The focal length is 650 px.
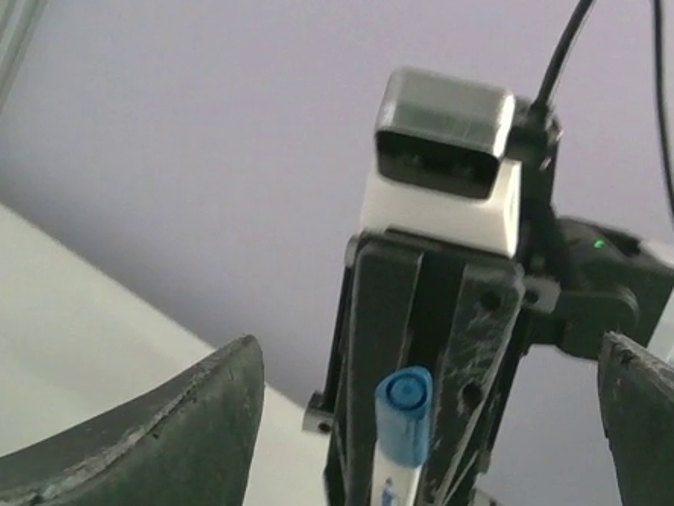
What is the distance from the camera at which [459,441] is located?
213 mm

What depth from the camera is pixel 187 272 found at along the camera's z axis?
0.82 meters

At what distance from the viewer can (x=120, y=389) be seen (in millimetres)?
635

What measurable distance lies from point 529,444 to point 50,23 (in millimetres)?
738

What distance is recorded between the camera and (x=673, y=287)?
312mm

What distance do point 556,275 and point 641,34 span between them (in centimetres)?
45.0

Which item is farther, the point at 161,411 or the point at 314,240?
the point at 314,240

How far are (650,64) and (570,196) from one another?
0.16 m

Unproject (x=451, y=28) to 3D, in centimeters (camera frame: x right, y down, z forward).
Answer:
(12.2, -23.7, 68.5)

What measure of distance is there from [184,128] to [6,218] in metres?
0.22

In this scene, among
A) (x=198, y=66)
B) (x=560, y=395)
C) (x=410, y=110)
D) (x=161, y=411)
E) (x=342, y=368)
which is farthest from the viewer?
(x=198, y=66)

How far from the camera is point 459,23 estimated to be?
0.68m

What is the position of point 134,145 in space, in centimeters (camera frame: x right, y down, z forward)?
(-23.2, -12.5, 80.7)

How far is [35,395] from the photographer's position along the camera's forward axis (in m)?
0.57

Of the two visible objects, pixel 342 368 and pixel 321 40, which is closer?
pixel 342 368

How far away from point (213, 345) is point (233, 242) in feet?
0.43

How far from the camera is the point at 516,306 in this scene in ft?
0.71

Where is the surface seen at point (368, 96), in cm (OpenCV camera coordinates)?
(3.6, -17.1, 72.2)

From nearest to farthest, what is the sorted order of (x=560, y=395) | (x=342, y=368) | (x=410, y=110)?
(x=410, y=110) < (x=342, y=368) < (x=560, y=395)

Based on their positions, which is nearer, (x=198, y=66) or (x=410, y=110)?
(x=410, y=110)

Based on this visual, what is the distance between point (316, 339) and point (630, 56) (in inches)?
18.51

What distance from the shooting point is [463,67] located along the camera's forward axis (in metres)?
0.69

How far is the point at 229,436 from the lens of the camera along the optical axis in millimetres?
128
